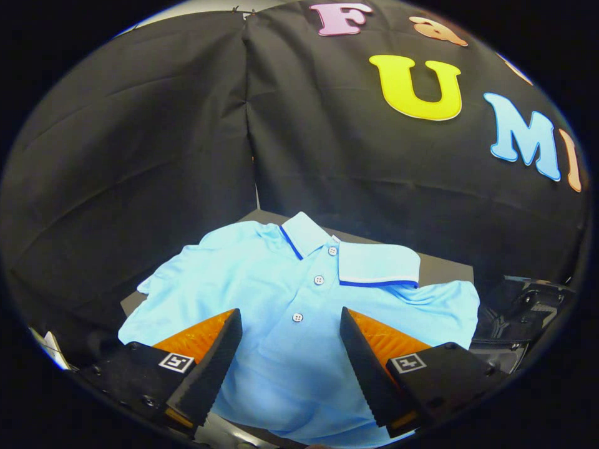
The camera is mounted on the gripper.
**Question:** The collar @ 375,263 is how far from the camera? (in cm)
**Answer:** 18.6

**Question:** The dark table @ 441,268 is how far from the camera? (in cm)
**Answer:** 21.3

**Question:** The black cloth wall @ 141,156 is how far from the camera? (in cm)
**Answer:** 48.9

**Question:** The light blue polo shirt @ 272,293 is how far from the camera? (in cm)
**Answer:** 18.0

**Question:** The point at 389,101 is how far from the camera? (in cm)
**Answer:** 51.8

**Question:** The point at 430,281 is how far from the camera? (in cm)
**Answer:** 19.8

